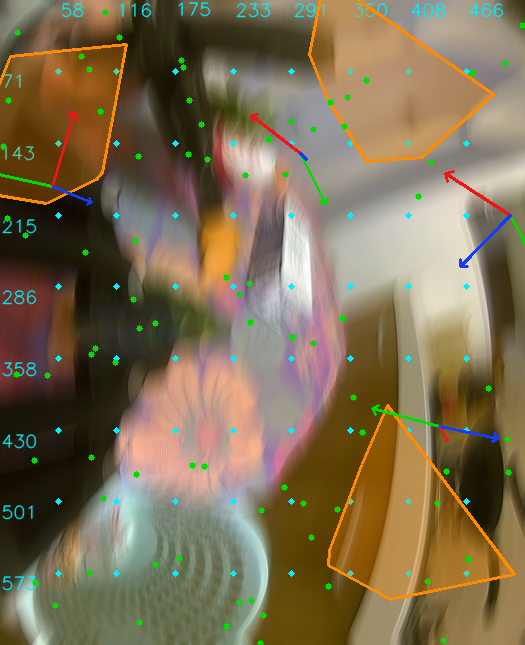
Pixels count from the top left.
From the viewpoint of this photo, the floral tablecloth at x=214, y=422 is 173 mm away.
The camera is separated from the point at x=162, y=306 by 93 mm.
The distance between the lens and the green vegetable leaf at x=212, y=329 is 121 mm.
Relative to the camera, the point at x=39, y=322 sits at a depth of 102 mm.
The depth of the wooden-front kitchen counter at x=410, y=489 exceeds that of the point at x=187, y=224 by 59 mm.
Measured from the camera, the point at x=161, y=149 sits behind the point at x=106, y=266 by 146 mm.
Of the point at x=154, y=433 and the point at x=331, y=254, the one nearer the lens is the point at x=154, y=433.
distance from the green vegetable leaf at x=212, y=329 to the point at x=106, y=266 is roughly 63 mm
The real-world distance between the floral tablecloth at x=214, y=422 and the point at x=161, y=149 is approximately 245 mm.
